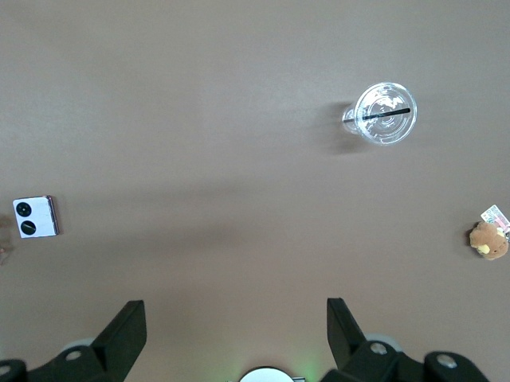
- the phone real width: 8.1 cm
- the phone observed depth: 63.8 cm
